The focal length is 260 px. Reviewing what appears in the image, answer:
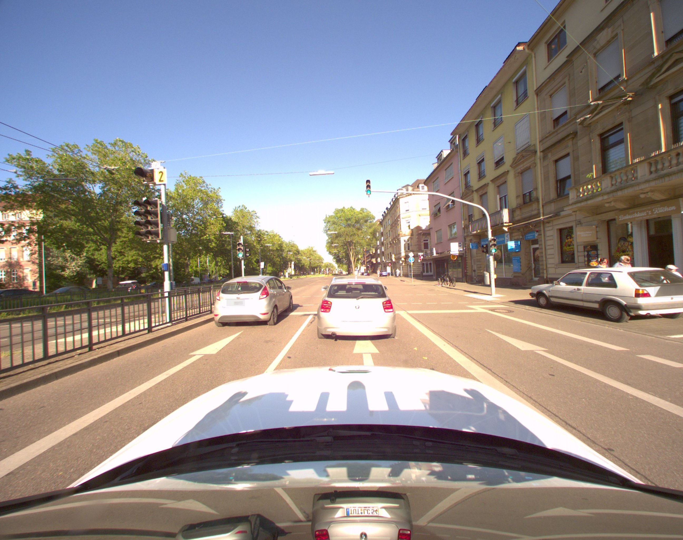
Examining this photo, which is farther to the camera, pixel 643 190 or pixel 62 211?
pixel 62 211

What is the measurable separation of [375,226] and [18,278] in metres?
74.7

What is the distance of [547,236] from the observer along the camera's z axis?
47.3ft

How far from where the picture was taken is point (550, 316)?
312 inches

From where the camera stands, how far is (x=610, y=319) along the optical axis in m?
7.02

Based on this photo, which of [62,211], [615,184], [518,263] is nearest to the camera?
[615,184]

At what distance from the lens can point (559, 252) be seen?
13.7 m

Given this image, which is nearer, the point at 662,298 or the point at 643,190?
the point at 662,298

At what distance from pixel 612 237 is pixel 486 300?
5.92m

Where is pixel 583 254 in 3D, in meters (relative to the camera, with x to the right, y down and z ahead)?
(11.32, -0.67, 12.18)

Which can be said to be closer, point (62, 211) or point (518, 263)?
point (518, 263)

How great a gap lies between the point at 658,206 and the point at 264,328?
13857mm

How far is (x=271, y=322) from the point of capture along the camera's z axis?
707cm

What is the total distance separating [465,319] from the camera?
306 inches

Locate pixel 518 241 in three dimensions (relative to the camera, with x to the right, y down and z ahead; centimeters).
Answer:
(1113, -171, 1651)

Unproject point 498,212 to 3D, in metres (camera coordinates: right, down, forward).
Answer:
(10.57, -3.82, 17.69)

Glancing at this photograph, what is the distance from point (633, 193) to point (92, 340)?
16924mm

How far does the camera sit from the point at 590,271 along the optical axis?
7751 mm

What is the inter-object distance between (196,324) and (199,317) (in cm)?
98

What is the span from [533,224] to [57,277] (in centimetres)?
5940

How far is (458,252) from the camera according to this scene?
2412cm

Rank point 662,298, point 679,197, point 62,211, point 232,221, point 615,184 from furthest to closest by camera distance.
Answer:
point 232,221 → point 62,211 → point 615,184 → point 679,197 → point 662,298

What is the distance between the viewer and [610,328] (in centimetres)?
625
